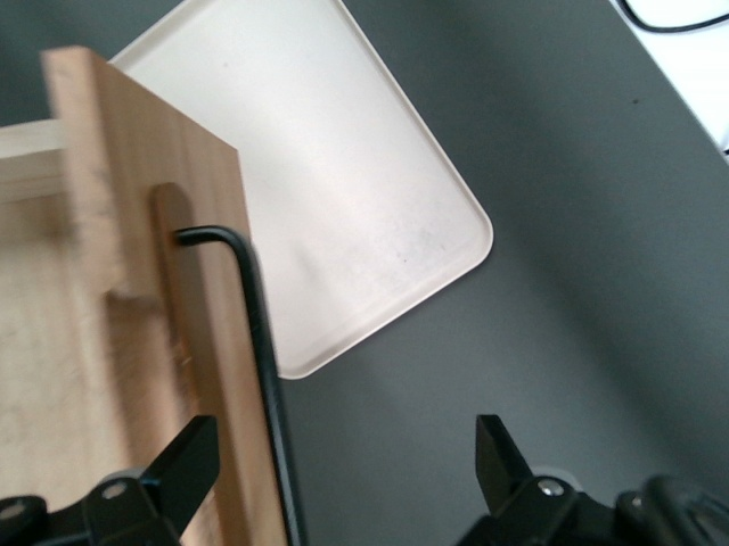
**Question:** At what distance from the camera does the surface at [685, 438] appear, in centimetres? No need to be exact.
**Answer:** Around 43 centimetres

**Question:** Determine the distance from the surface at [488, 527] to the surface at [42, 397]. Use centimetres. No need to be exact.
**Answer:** Around 25 centimetres

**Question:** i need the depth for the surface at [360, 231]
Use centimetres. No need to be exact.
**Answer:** Around 45 centimetres

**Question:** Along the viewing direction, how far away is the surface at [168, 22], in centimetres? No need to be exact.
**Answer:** Around 45 centimetres

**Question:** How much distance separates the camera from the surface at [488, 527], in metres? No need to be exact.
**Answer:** Around 0.08 metres

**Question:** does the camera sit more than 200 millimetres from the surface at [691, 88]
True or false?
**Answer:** True

